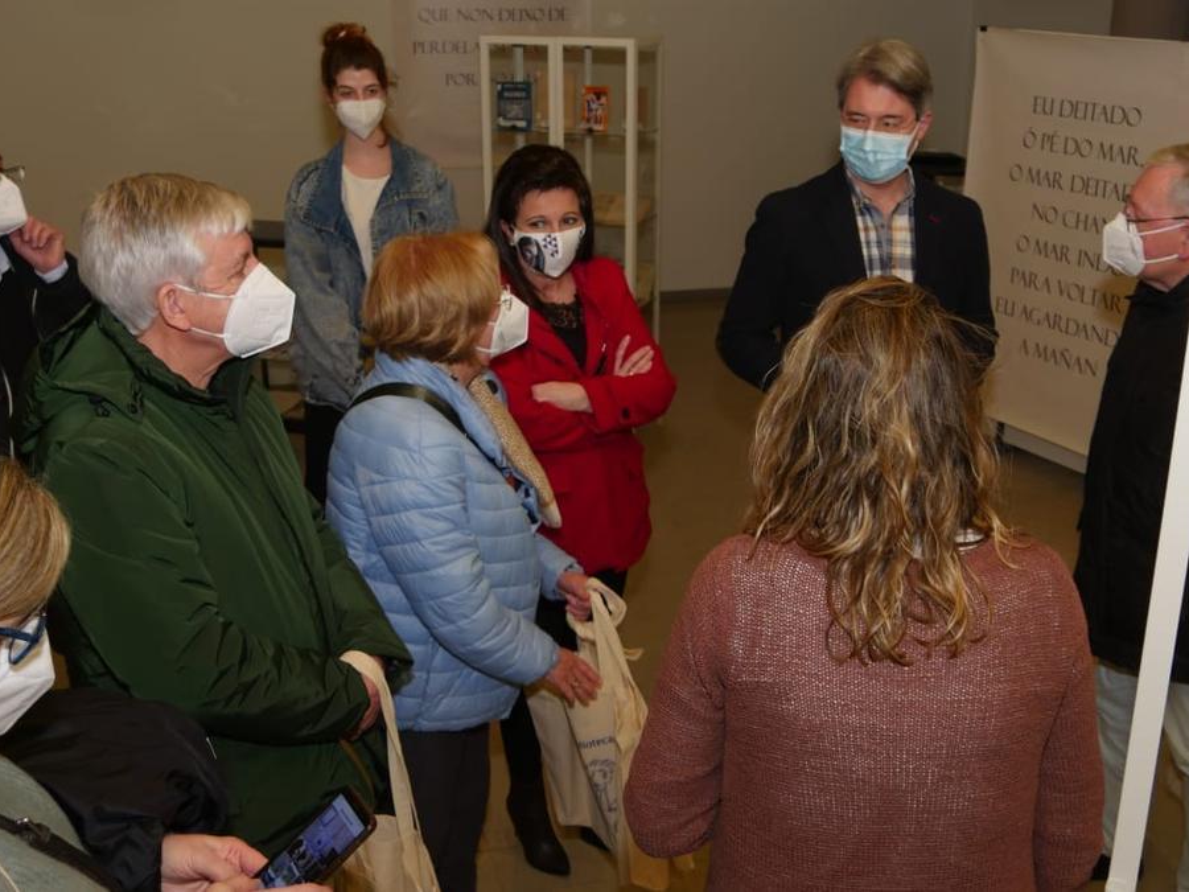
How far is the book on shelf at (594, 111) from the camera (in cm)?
606.6
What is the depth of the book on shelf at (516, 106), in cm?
603.1
